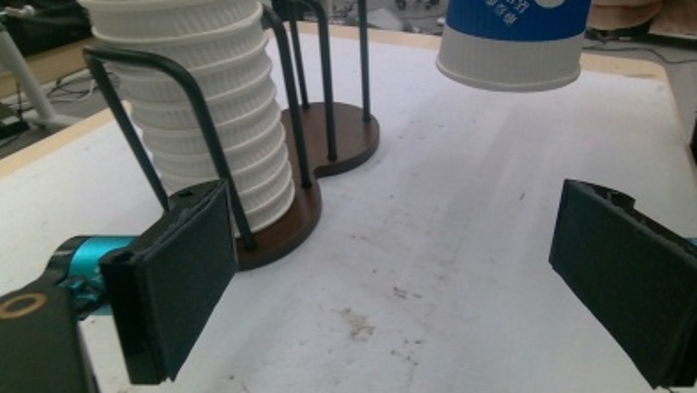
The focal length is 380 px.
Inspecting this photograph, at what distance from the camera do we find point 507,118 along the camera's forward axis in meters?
0.359

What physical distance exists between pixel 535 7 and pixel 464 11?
3.3 centimetres

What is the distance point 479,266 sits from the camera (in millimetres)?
226

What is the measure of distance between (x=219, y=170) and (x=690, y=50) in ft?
9.643

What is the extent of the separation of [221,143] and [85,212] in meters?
0.160

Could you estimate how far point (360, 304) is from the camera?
0.211m

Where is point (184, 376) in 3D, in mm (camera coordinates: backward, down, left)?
(-187, 87, 79)

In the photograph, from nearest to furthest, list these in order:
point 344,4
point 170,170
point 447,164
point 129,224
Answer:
point 170,170 < point 129,224 < point 447,164 < point 344,4

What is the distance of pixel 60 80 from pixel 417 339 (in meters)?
2.674

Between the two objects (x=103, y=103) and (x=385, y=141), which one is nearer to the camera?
(x=385, y=141)

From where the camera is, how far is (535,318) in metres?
0.198

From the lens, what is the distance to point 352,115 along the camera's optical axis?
1.156 feet

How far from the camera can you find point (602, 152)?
1.015 ft

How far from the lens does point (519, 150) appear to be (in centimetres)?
31.7

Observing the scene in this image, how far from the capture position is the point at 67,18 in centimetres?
216.6

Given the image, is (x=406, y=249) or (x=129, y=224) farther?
(x=129, y=224)

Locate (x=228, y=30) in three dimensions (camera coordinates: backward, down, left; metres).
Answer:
(-0.171, -0.074, 0.053)

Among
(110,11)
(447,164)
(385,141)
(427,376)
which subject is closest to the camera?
(110,11)

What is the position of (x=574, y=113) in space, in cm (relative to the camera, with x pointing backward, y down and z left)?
(-36.1, -8.0, -21.8)

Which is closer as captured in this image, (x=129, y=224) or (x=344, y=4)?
(x=129, y=224)

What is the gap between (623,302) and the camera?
72 mm

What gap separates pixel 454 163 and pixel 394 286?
13.3 centimetres

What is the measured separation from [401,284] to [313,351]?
62mm
